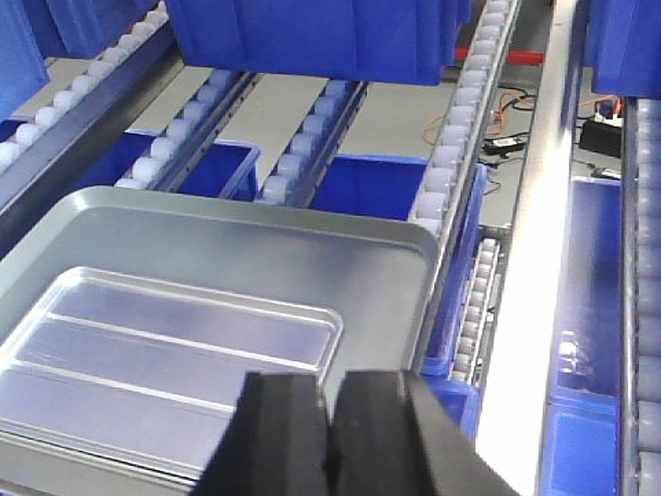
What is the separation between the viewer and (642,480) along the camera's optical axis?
1.263ft

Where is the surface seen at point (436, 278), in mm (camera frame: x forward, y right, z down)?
(483, 75, 21)

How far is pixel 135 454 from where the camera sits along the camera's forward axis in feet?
1.334

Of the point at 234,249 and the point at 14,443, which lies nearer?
the point at 14,443

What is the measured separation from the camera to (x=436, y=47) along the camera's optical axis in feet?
2.239

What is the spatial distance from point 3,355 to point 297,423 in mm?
437

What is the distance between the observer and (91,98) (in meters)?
0.698

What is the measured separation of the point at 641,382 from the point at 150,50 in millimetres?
594

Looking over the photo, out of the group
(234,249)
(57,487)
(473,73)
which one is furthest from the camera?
(473,73)

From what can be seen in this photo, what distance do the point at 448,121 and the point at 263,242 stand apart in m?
0.258

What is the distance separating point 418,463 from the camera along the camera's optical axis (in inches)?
3.56

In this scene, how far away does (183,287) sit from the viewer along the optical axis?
501mm

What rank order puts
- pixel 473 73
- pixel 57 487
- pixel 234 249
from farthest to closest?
pixel 473 73 → pixel 234 249 → pixel 57 487

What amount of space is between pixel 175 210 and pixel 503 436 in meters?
0.327

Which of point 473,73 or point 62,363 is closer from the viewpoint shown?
point 62,363

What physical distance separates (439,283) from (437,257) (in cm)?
2.0

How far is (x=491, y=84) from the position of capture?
749mm

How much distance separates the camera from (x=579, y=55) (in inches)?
28.13

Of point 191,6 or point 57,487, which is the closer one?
point 57,487

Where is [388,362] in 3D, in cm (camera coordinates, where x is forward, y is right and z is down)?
(43.4, 3.6, 7.2)

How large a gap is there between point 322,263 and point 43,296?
210mm

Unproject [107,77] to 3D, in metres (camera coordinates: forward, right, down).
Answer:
(0.723, -0.236, -0.181)

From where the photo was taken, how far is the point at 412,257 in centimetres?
50.2
